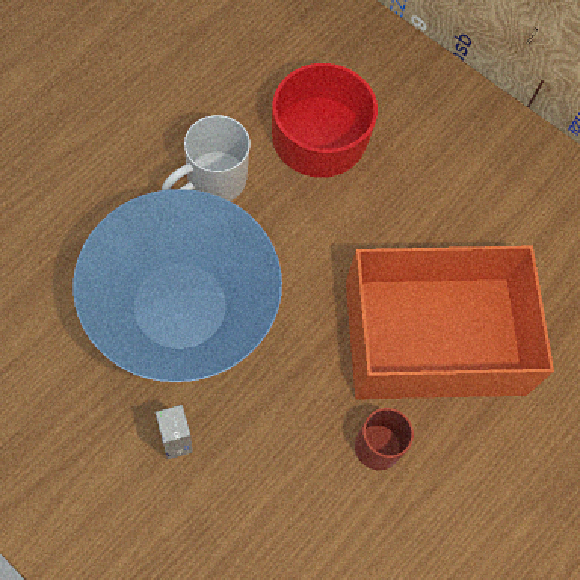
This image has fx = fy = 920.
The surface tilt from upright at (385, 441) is 89 degrees.
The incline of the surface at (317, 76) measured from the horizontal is 88 degrees.
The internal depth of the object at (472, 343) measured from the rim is 86 millimeters.
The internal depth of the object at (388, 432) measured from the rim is 63 millimeters.
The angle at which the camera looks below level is 67 degrees.
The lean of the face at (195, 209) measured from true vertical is 38 degrees.
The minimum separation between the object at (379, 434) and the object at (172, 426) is 173 millimeters.
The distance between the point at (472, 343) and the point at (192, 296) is 317 millimeters.
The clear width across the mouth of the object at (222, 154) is 71 millimeters.
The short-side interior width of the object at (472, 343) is 133 millimeters.
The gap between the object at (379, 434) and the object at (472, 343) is 28 millimeters.
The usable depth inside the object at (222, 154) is 76 millimeters.
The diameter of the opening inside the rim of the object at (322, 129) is 114 millimeters.
